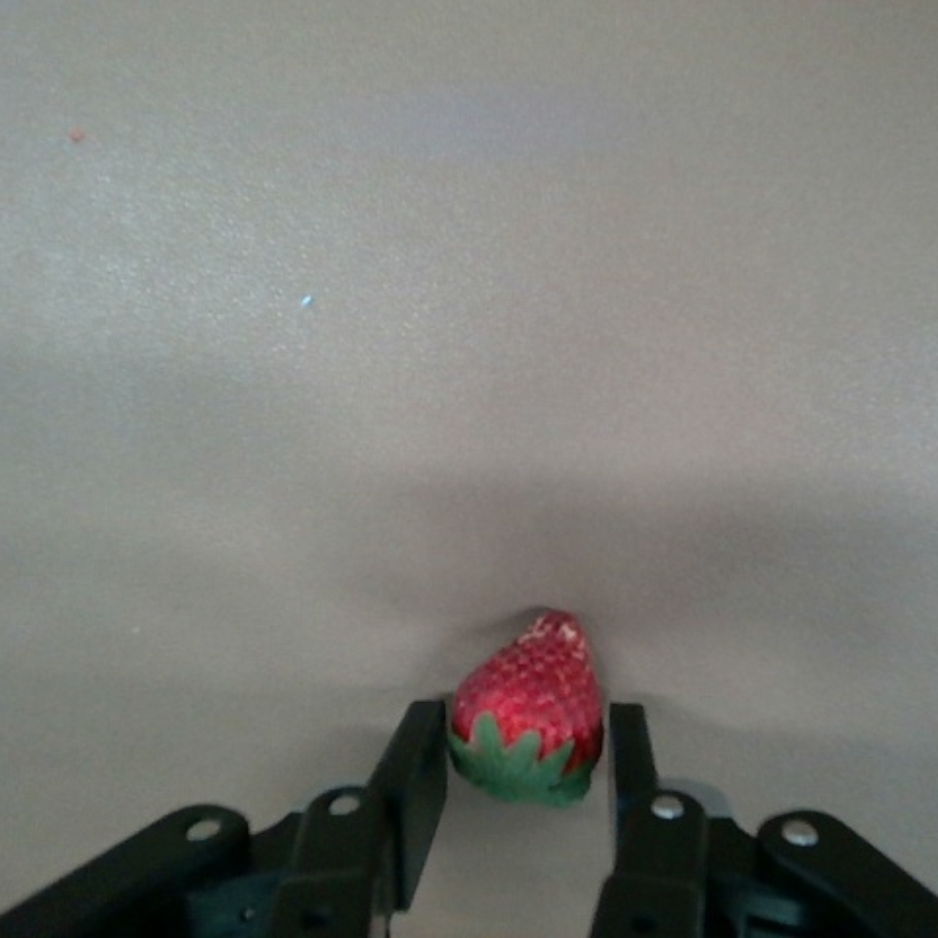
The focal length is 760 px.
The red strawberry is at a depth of 139 millimetres.
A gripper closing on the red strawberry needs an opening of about 29 millimetres.
